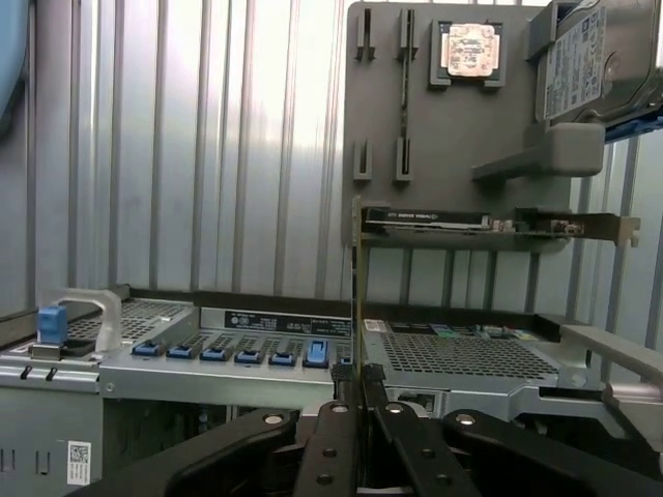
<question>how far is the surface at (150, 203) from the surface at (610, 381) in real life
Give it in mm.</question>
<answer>378 mm</answer>
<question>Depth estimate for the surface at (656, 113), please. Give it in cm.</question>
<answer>22.7 cm</answer>
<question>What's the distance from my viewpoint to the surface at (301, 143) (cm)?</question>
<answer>37.0 cm</answer>
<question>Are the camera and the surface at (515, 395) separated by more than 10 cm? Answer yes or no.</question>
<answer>Yes</answer>
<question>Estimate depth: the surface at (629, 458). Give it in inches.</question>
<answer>10.7 in</answer>
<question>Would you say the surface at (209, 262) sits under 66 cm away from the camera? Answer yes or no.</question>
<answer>Yes</answer>
